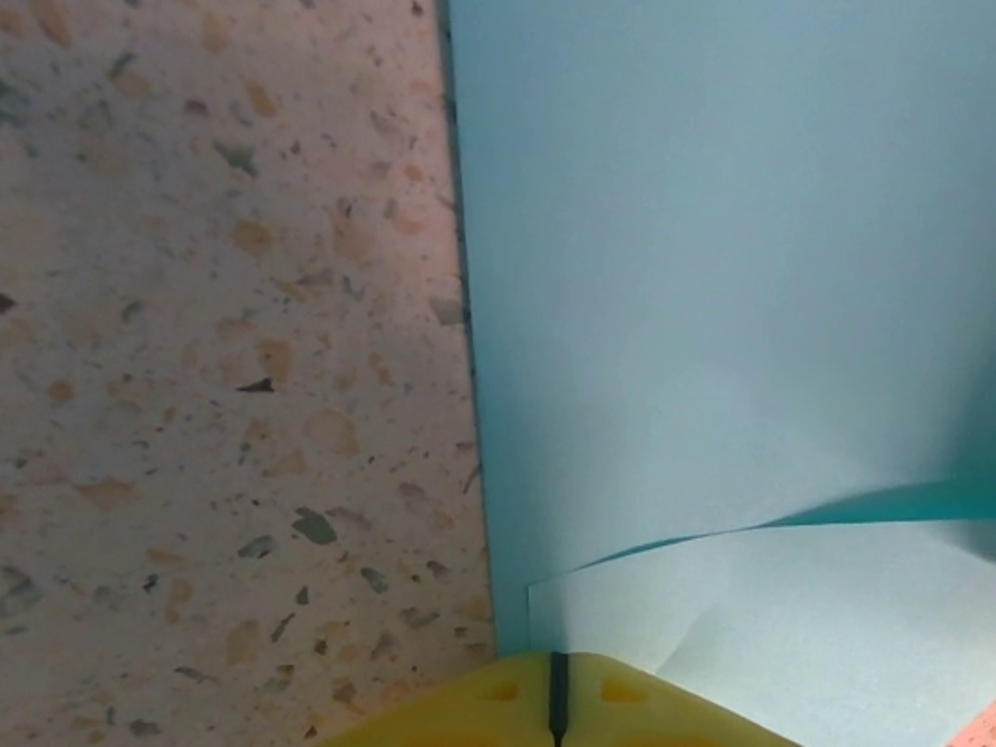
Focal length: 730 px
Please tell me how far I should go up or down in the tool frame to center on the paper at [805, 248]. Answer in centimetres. Move the gripper 5.2 centimetres up.
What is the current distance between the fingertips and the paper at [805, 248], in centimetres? 6.4 centimetres in a straight line.
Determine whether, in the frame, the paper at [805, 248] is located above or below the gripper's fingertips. In the frame, the paper at [805, 248] is above the gripper's fingertips.
